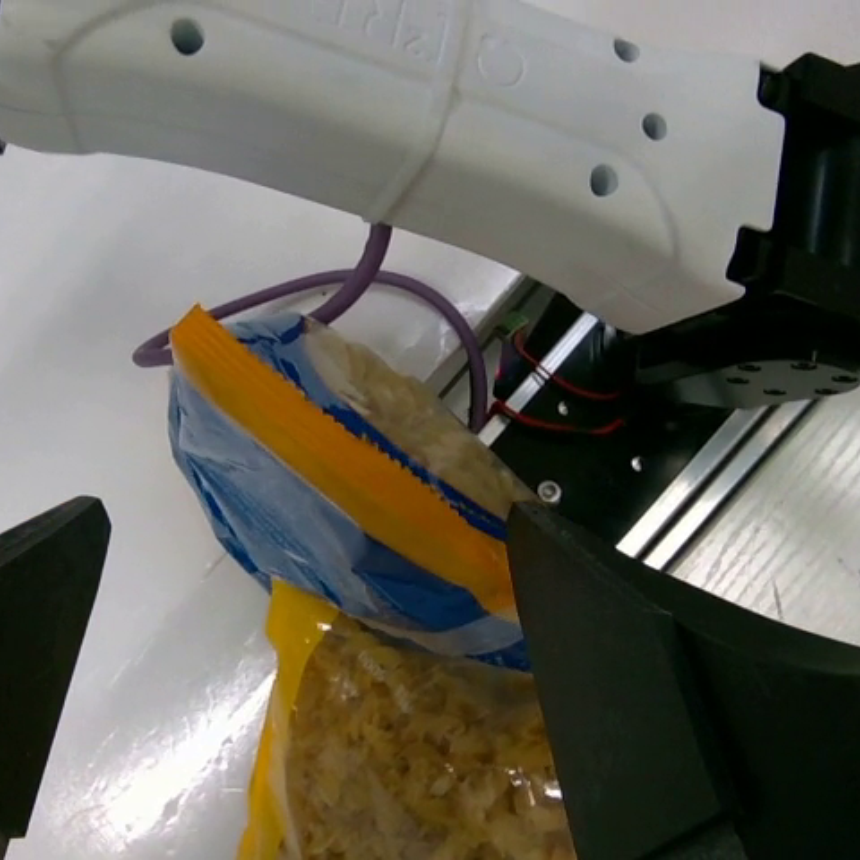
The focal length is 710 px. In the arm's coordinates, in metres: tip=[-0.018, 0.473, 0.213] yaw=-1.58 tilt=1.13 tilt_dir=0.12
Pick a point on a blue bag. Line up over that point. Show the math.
Blue bag: pixel (319, 470)
Going straight down, the gripper lands at: (331, 525)
Gap right in the picture ≈ 0.003 m
Gap up in the picture ≈ 0.010 m
Picture right, in the arm's axes = (cos(yaw), sin(yaw)) = (cos(-1.58), sin(-1.58)) = (-0.009, -1.000)
Picture up, in the arm's axes = (-sin(yaw), cos(yaw)) = (1.000, -0.009)
Move = gap right × picture right + gap up × picture up = 0.003 × (-0.009, -1.000) + 0.010 × (1.000, -0.009) = (0.010, -0.003) m
Target = tip + move = (-0.018, 0.473) + (0.010, -0.003) = (-0.008, 0.470) m
Length of the move = √(0.010² + (-0.003)²) = 0.010 m
Lined up already (within 0.02 m)? 0.010 < 0.02, so yes
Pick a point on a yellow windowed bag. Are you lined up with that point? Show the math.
Yellow windowed bag: pixel (432, 762)
Going straight down, the gripper lands at: (331, 525)
Gap right in the picture ≈ 0.006 m
Gap up in the picture ≈ -0.076 m
Picture right, in the arm's axes = (cos(yaw), sin(yaw)) = (cos(-1.58), sin(-1.58)) = (-0.009, -1.000)
Picture up, in the arm's axes = (-sin(yaw), cos(yaw)) = (1.000, -0.009)
Move = gap right × picture right + gap up × picture up = 0.006 × (-0.009, -1.000) + (-0.076) × (1.000, -0.009) = (-0.076, -0.005) m
Target = tip + move = (-0.018, 0.473) + (-0.076, -0.005) = (-0.094, 0.468) m
Length of the move = √((-0.076)² + (-0.005)²) = 0.076 m
Lined up (within 0.02 m)? 0.076 ≥ 0.02, so no
